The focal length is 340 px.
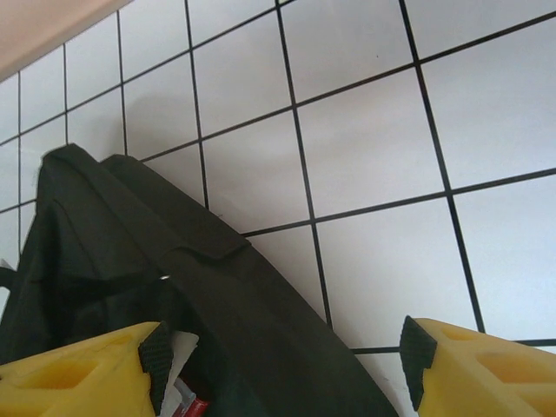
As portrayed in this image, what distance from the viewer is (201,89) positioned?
0.34m

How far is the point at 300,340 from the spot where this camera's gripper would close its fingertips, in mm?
141

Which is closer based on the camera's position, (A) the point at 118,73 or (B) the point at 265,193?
(B) the point at 265,193

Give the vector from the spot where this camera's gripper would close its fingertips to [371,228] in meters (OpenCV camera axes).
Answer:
(0.066, -0.022, 0.157)

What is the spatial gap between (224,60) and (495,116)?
23.7cm

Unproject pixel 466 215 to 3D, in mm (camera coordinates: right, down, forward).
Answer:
(126, 2, 228)

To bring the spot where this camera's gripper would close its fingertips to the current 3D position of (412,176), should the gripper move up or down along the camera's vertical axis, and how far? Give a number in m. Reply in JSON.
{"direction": "up", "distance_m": 0.060}

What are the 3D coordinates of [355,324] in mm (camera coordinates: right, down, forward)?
(57, 82, 250)

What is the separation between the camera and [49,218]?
29.2cm

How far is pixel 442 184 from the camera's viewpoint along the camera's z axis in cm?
23.6

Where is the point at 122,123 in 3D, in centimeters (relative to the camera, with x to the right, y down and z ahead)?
(-17.3, -9.9, 38.2)

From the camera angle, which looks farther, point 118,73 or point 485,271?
point 118,73

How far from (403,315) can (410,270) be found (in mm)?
31

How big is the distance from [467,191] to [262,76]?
7.67 inches

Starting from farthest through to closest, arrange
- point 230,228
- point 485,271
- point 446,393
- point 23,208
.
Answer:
point 23,208 > point 230,228 > point 485,271 > point 446,393

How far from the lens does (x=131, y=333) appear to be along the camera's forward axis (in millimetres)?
81

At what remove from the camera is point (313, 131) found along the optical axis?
0.28 m

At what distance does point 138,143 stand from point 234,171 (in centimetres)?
12.9

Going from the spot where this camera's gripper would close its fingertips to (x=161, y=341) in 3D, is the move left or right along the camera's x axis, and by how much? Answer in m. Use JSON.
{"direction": "left", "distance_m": 0.032}

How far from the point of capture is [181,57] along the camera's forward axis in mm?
354

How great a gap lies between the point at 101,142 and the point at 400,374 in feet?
1.26

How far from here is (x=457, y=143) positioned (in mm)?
235

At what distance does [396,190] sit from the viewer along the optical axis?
0.816ft

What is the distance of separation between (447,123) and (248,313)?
7.43 inches

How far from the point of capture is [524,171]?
21.6cm

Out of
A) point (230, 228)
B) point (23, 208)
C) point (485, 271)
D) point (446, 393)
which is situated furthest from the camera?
point (23, 208)

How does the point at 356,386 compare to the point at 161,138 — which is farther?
the point at 161,138
